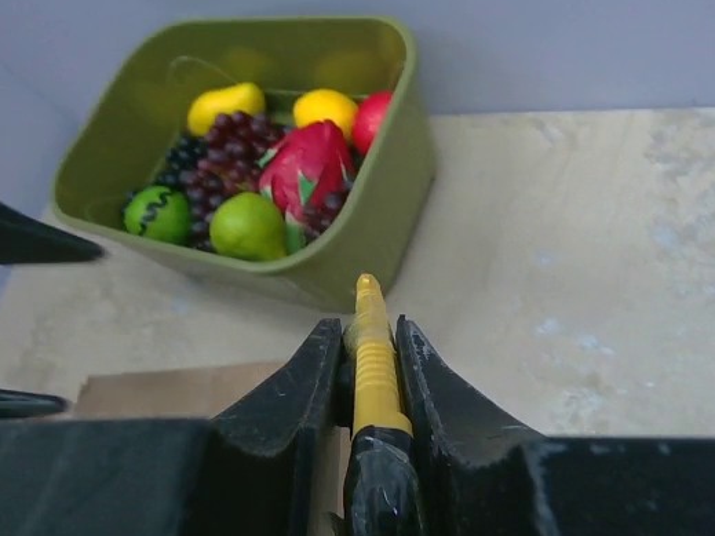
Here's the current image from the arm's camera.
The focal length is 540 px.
camera to the spot at 637,43 distance pls
[centimetres]
=> Roughly 49.0 centimetres
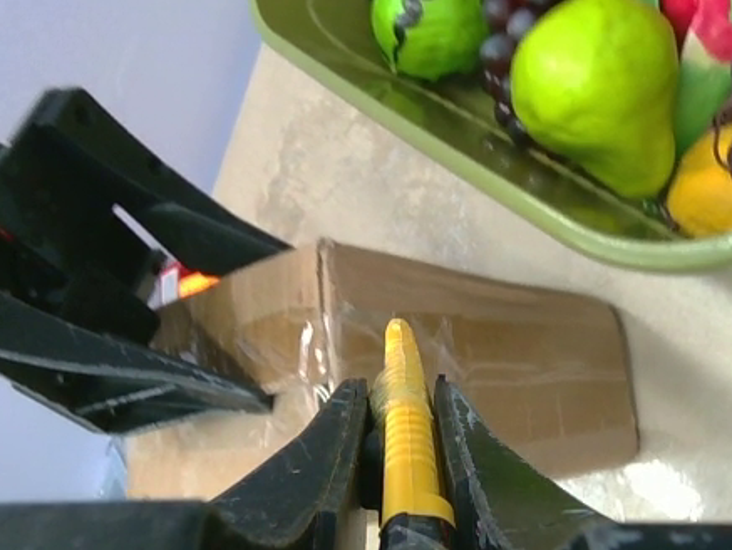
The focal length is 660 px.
camera to the spot at 623,304 distance pls
[centimetres]
=> Roughly 37.6 centimetres
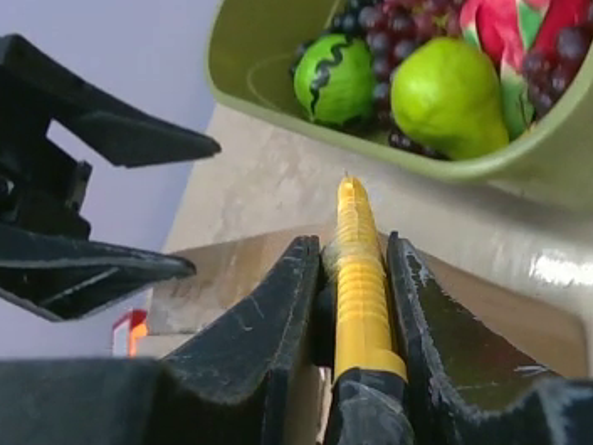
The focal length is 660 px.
camera to the spot at 0,71 distance pls
[centimetres]
=> Roughly 33.8 centimetres
